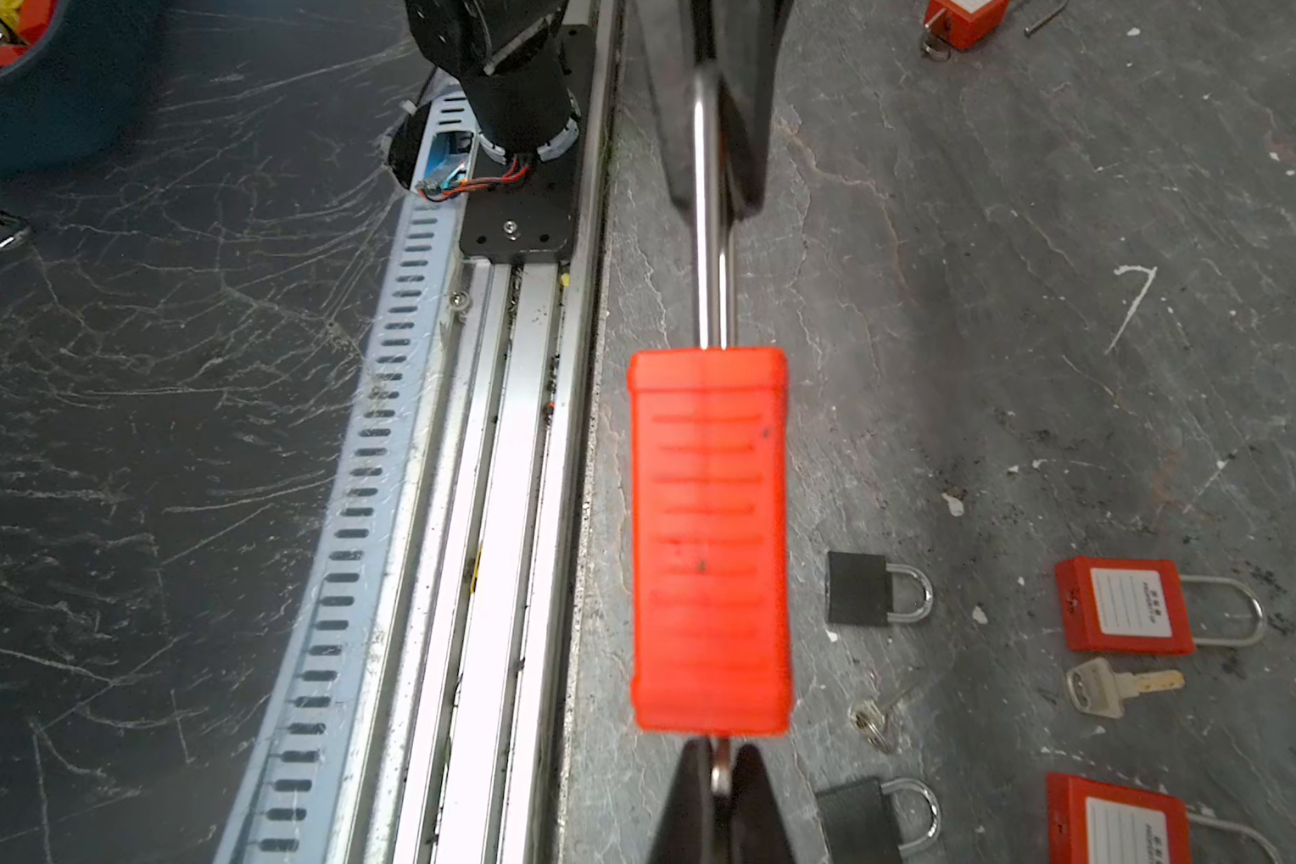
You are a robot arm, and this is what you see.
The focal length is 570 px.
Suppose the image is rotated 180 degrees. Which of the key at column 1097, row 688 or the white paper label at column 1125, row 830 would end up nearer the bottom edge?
The key
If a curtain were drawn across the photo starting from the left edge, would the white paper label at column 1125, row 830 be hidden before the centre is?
No
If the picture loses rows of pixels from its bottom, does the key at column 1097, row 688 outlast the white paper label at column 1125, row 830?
Yes
